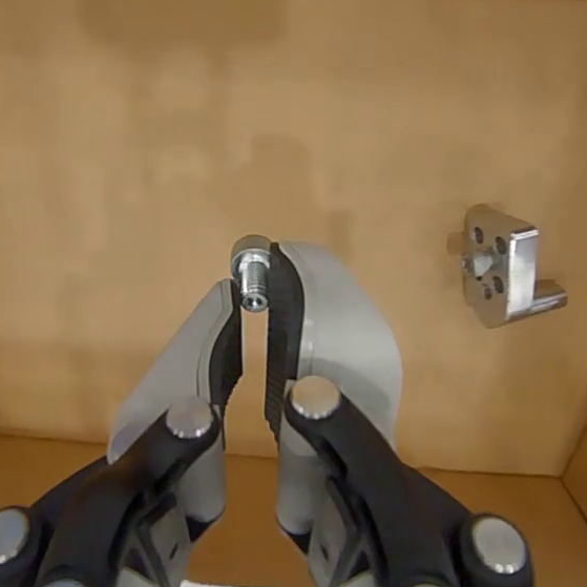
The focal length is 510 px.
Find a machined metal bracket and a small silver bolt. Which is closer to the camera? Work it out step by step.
Machined metal bracket: pixel (501, 265), depth: about 17.3 cm
Small silver bolt: pixel (253, 269), depth: about 12.7 cm
Compare the depths: 12.7 < 17.3
Closer to the camera: small silver bolt
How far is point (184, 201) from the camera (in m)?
0.187
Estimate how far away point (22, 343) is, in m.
0.215
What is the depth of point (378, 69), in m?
0.168
